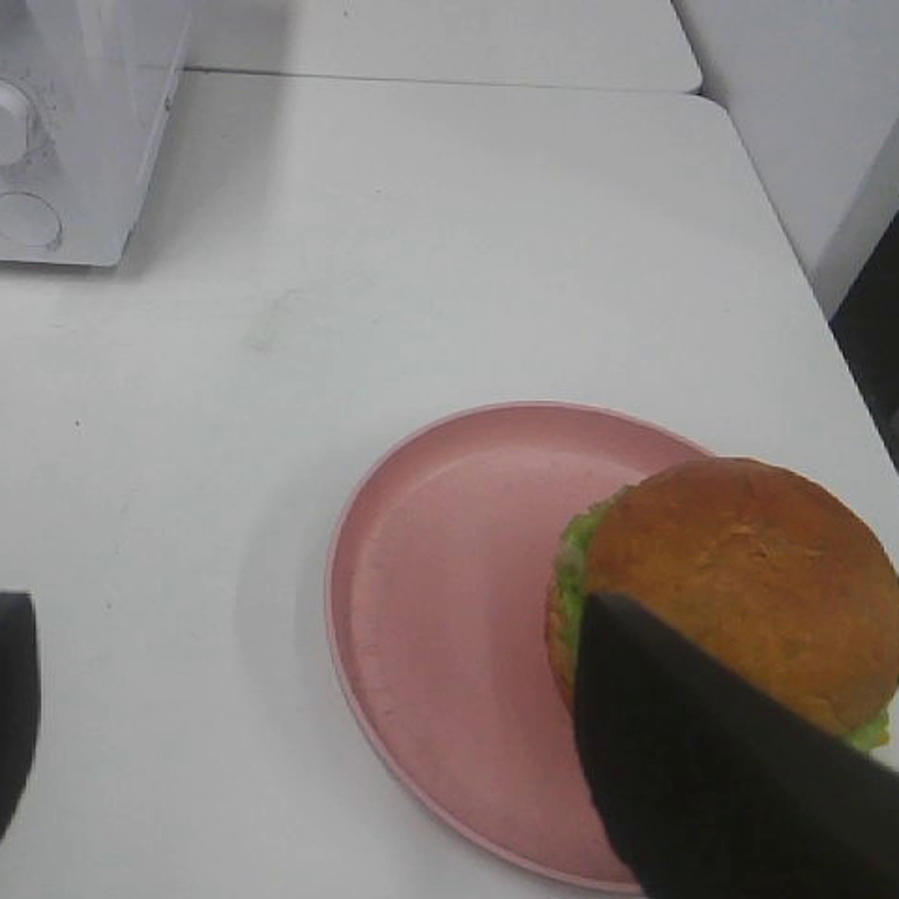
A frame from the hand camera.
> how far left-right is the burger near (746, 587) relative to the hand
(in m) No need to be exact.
0.13 to the right
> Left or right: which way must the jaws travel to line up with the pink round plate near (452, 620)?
right
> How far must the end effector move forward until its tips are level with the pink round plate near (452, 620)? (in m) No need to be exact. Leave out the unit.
0.23
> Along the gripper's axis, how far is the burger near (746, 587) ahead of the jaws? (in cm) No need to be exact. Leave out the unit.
13
